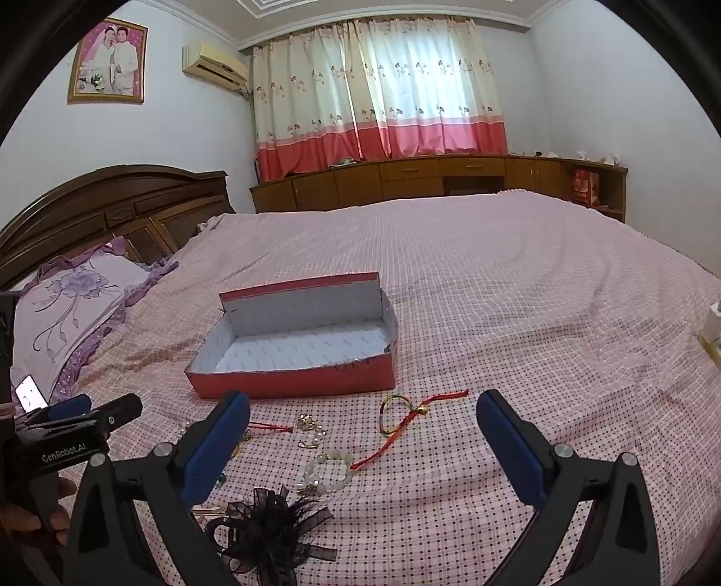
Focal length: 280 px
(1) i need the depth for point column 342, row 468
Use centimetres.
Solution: 22.3cm
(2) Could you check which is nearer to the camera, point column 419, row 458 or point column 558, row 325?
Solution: point column 419, row 458
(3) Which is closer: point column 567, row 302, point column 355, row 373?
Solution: point column 355, row 373
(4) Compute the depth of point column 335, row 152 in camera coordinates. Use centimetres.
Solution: 215.1cm
